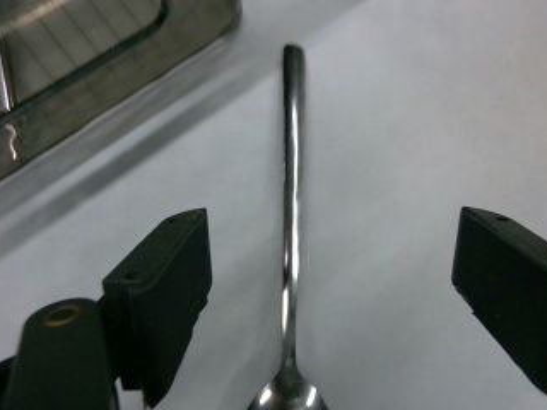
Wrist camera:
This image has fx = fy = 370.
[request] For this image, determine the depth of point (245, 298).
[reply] Around 14.9 cm.
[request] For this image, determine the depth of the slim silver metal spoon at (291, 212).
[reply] Around 15.5 cm.
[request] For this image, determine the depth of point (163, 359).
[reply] Around 7.3 cm.
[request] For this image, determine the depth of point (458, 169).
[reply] Around 16.0 cm.
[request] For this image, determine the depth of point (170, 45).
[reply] Around 14.2 cm.
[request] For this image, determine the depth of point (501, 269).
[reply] Around 7.9 cm.
